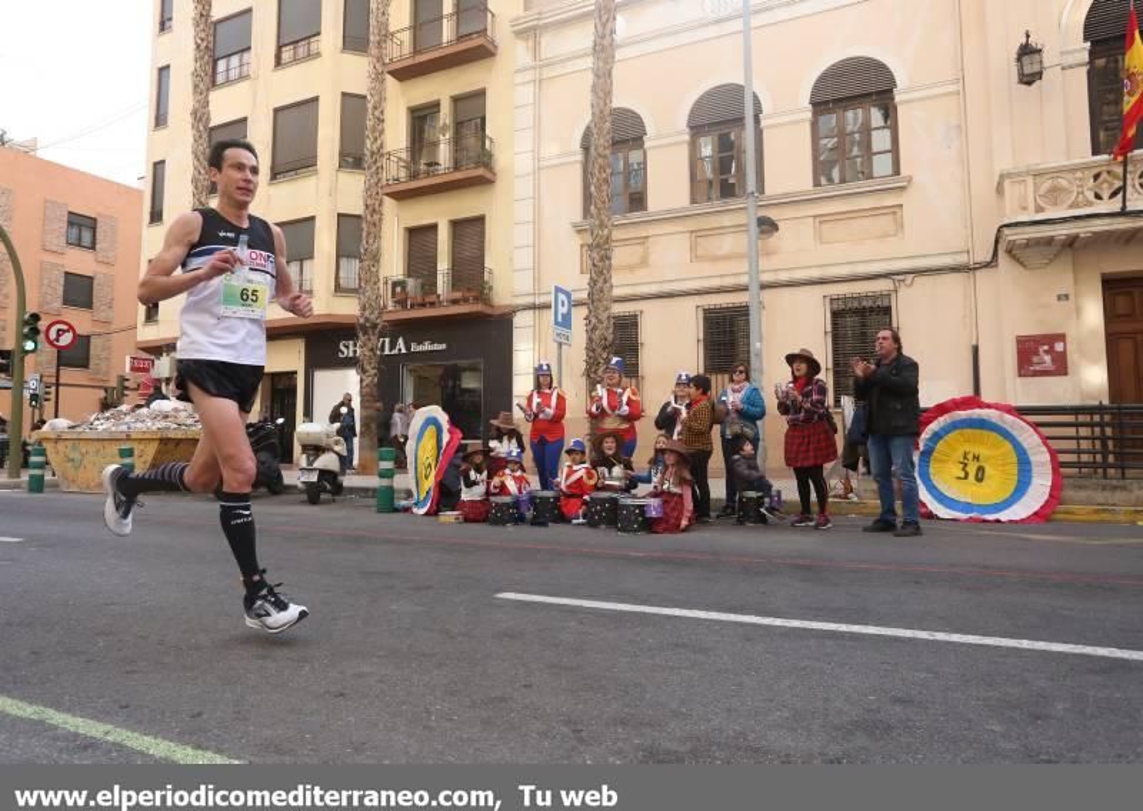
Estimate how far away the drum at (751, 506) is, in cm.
868.0
